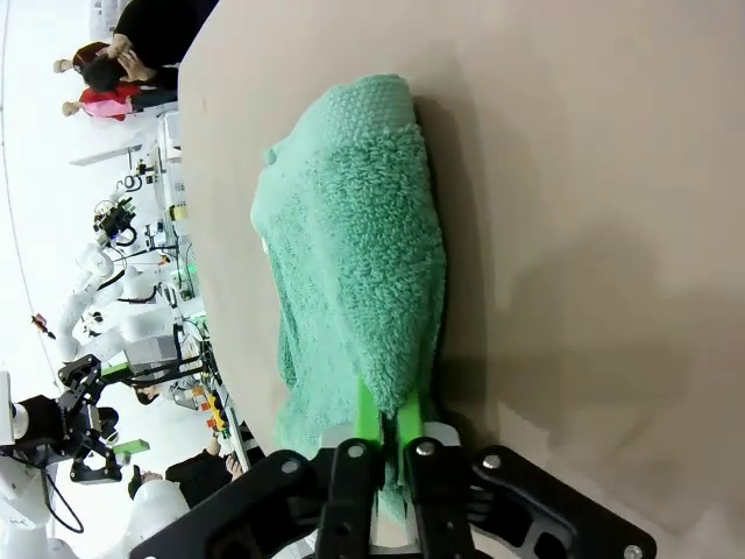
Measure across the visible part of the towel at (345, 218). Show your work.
Physical span ≈ 9.4 cm
Edges: (329, 90), (368, 385)
Apparent span = √((368 − 329)² + (385 − 90)²) = 298 px
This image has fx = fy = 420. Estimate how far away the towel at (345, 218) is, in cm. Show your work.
Distance = focal length × physical span / apparent span = 420 × 9.4 / 298 = 13.2 cm
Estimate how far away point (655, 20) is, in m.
0.067
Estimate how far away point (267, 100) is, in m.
0.269
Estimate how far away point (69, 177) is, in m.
3.743
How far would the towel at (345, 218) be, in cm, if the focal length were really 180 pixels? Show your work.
Distance = focal length × physical span / apparent span = 180 × 9.4 / 298 = 5.7 cm
